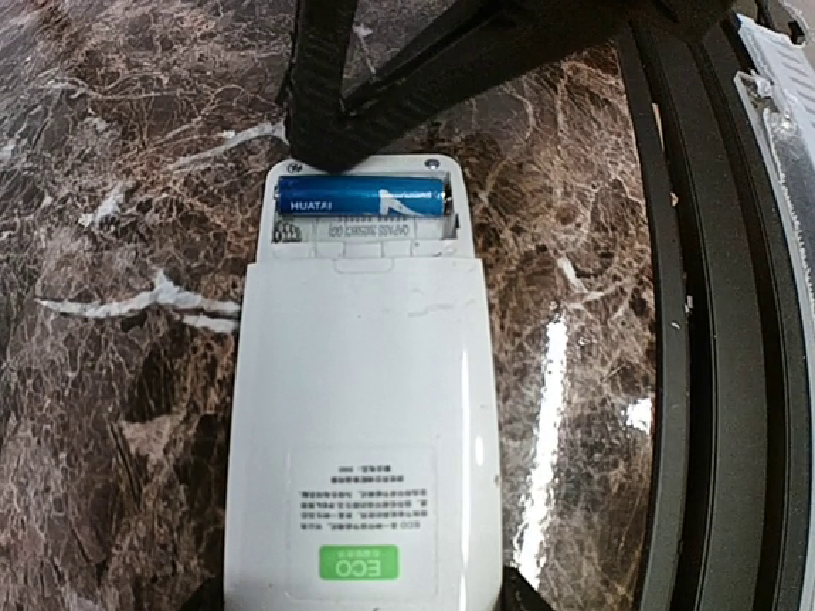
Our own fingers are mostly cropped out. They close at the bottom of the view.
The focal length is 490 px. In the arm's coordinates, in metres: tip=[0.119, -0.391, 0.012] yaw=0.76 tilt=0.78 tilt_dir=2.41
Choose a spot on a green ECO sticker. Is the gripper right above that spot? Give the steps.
Green ECO sticker: at (343, 563)
Going straight down, the gripper lands at: (361, 599)
Error right in the picture ≈ -0.002 m
Error up in the picture ≈ 0.009 m
Picture right, in the arm's axes = (cos(yaw), sin(yaw)) = (cos(0.76), sin(0.76)) = (0.725, 0.689)
Picture up, in the arm's axes = (-sin(yaw), cos(yaw)) = (-0.689, 0.725)
Move = error right × picture right + error up × picture up = -0.002 × (0.725, 0.689) + 0.009 × (-0.689, 0.725) = (-0.008, 0.005) m
New position = tip + move = (0.119, -0.391) + (-0.008, 0.005) = (0.111, -0.386) m
Distance to move = √((-0.008)² + 0.005²) = 0.009 m
Lined up (within 0.02 m)? 0.009 < 0.02, so yes
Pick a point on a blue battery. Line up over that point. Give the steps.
Blue battery: at (312, 194)
Going straight down, the gripper lands at: (361, 599)
Error right in the picture ≈ -0.010 m
Error up in the picture ≈ 0.094 m
Picture right, in the arm's axes = (cos(yaw), sin(yaw)) = (cos(0.76), sin(0.76)) = (0.725, 0.689)
Picture up, in the arm's axes = (-sin(yaw), cos(yaw)) = (-0.689, 0.725)
Move = error right × picture right + error up × picture up = -0.010 × (0.725, 0.689) + 0.094 × (-0.689, 0.725) = (-0.072, 0.061) m
New position = tip + move = (0.119, -0.391) + (-0.072, 0.061) = (0.047, -0.330) m
Distance to move = √((-0.072)² + 0.061²) = 0.094 m
Already lined up (within 0.02 m)? 0.094 ≥ 0.02, so no
